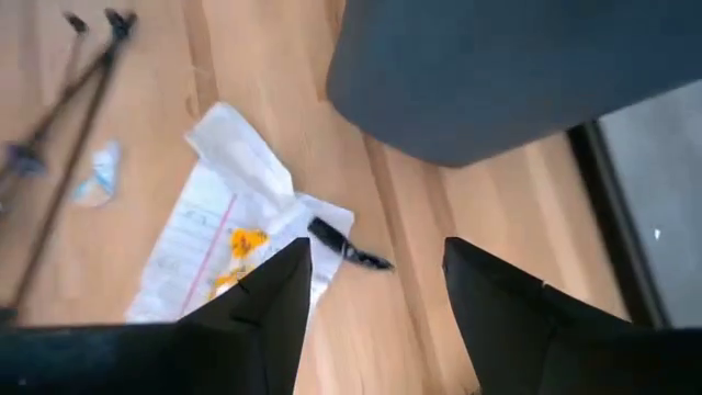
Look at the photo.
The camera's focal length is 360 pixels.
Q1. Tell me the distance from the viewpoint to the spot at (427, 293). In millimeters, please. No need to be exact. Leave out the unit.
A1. 268

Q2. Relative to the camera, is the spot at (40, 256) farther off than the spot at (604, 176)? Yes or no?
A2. No.

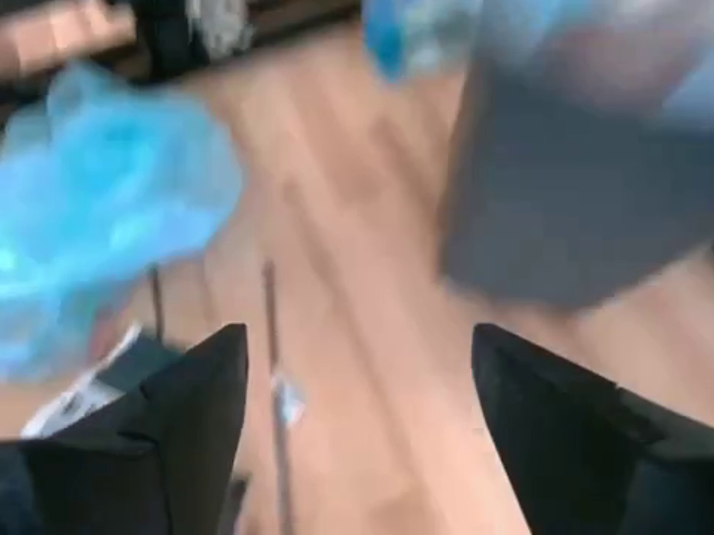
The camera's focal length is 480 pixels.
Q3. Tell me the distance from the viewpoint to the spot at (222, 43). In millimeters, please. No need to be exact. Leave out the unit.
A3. 504

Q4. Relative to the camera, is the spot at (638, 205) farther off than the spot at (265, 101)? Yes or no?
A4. No.

